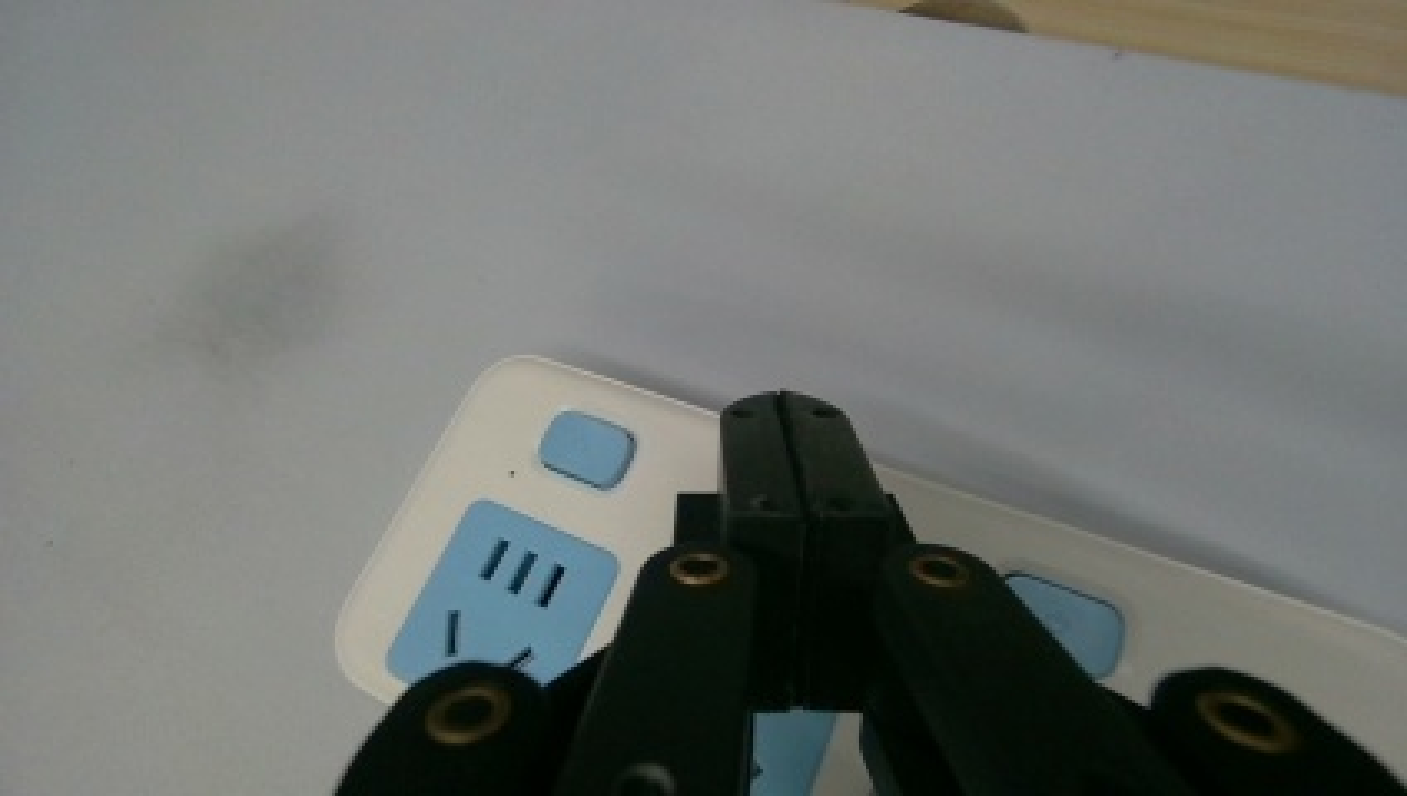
Depth to the blue socket, please. Measure in cm. A rough figure will do. Format: JSON
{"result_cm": 13}
What depth would a depth sensor at the camera report for the strip in cm? A rough figure will do. Format: JSON
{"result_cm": 14}
Distance, the strip at (479, 436) to the blue socket at (499, 588) in cm? A rough figure will do. Format: JSON
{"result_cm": 3}
Need depth of the small blue button from the camera. Measure in cm. A rough figure will do. Format: JSON
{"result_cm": 14}
